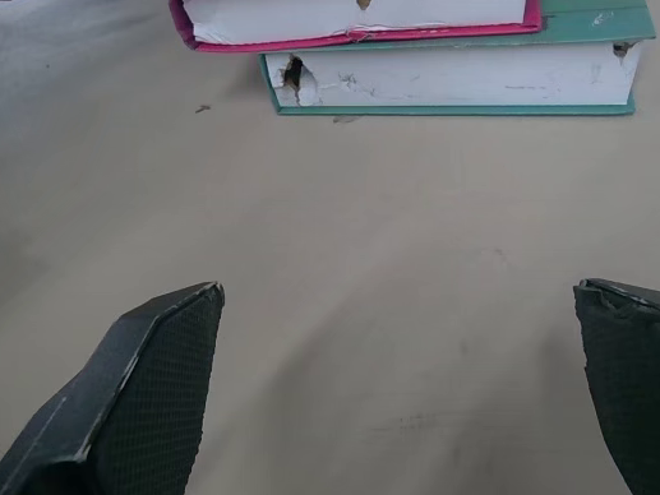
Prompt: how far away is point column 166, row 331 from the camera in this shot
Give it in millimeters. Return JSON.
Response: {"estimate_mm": 75}

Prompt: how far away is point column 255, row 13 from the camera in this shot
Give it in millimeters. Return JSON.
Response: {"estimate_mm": 217}

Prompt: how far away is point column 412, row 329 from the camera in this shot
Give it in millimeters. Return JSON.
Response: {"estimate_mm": 143}

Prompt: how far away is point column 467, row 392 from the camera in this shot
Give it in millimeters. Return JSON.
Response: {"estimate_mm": 126}

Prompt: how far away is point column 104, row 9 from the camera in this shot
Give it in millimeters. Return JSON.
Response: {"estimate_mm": 415}

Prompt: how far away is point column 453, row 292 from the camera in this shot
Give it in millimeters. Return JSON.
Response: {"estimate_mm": 149}

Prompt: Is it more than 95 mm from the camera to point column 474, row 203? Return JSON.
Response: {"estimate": true}

